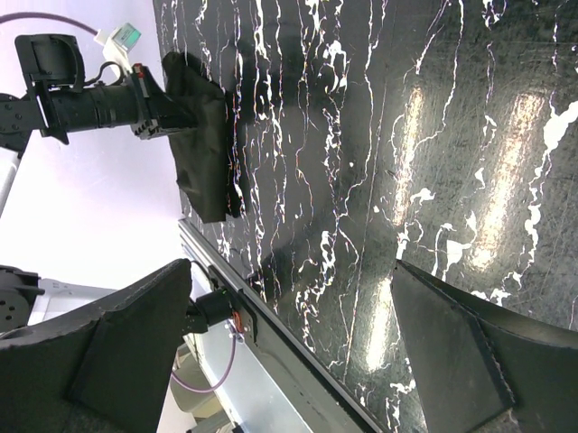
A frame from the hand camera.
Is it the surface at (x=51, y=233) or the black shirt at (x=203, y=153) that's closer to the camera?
Going with the black shirt at (x=203, y=153).

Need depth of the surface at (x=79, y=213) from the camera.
About 770 mm from the camera.

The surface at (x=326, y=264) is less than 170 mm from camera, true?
no

